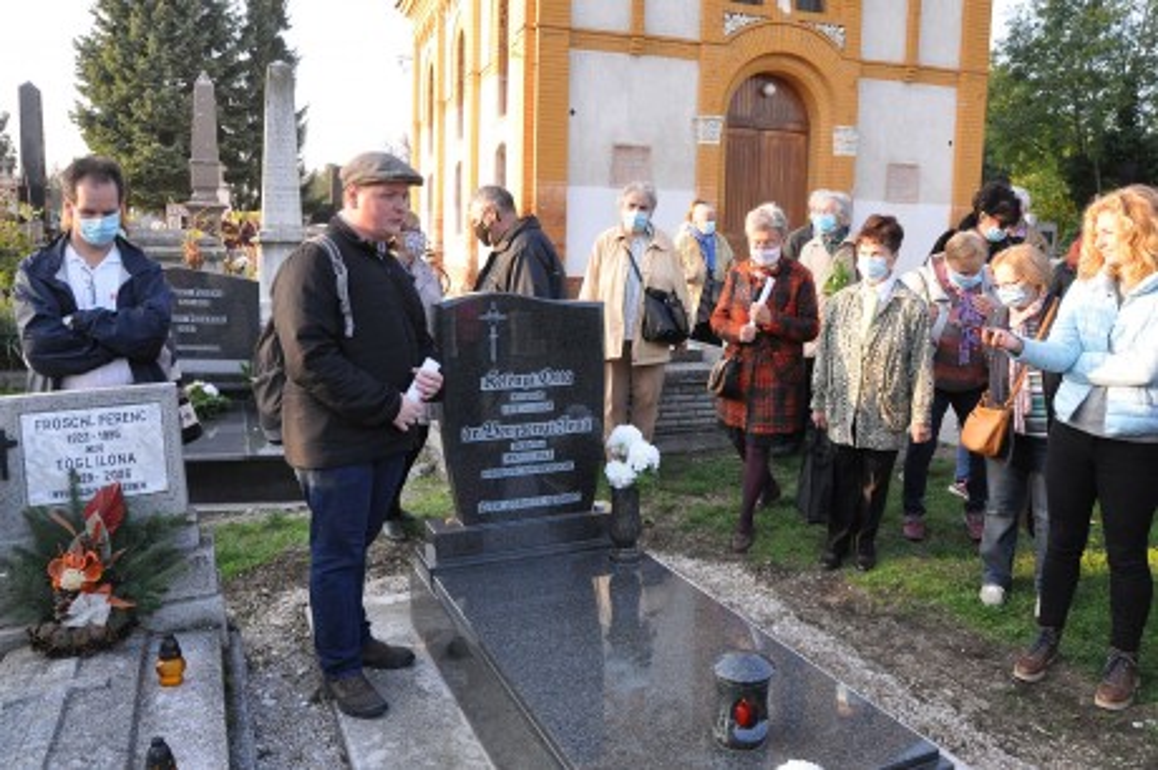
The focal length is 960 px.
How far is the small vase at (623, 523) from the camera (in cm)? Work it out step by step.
Edges: (625, 486), (625, 562)
Real size ≈ 35.2 cm
Apparent size = 562 - 486 = 76 px
Depth = focal length × real size / apparent size = 960 × 35.2 / 76 = 444.6 cm
